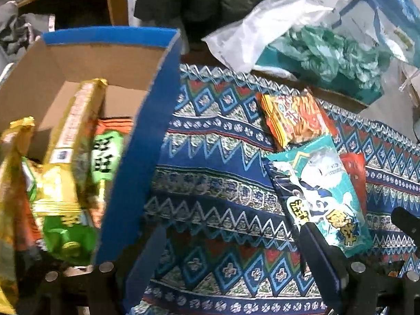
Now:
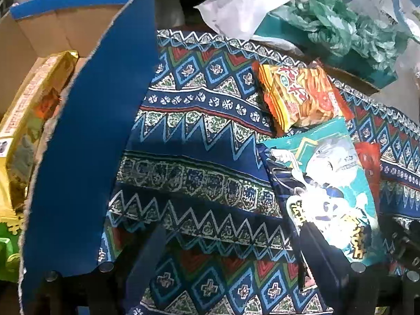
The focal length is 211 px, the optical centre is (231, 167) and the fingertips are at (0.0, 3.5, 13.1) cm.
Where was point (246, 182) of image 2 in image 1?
[255, 187]
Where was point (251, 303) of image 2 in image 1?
[263, 285]
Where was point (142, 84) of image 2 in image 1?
[168, 111]
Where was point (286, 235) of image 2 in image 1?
[288, 229]
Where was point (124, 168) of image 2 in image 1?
[157, 178]
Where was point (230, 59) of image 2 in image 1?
[238, 91]
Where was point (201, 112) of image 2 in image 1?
[218, 134]
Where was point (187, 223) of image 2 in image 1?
[211, 218]
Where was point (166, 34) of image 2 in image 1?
[184, 69]
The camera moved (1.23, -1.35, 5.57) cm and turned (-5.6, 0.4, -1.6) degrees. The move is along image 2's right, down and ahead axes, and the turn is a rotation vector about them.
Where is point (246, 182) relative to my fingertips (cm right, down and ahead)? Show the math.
Match in image 1: (255, 187)
Lens distortion: small
With the camera's turn undone = (255, 187) rotated by (5.6, -0.4, 1.6) degrees = (253, 167)
Shift in y = 167 - 182 = -15 px
Pixels from centre = 167 - 167 = 0 px
Depth = (focal length × move down - pixels from centre × move ahead) / shift = (211 × (-1.35) - 0 × 5.57) / (-15) = (-284.85 - 0) / (-15) = -284.85 / (-15) = 19.0 cm
Right of the camera = (x - centre x) × depth / focal length = (246 - 231) × 19.0 / 211 = 1.4 cm
Down from the camera = (y - centre y) × depth / focal length = (182 - 167) × 19.0 / 211 = 1.4 cm
From the fingertips = (right, down, depth) - fingertips = (1.4, 1.4, 19.0) - (0.0, 3.5, 13.1) = (1.4, -2.1, 5.9) cm
Between the fingers? no
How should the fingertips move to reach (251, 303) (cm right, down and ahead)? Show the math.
Match in image 1: (263, 285)
Lens distortion: too large to triangulate
Estimated depth ≈ 16.5 cm
Right of the camera ≈ 1.8 cm
Down from the camera ≈ 12.5 cm
From the fingertips = (right, down, depth) - fingertips = (1.8, 12.5, 16.5) - (0.0, 3.5, 13.1) = (1.8, 9.0, 3.4) cm
Between the fingers? no
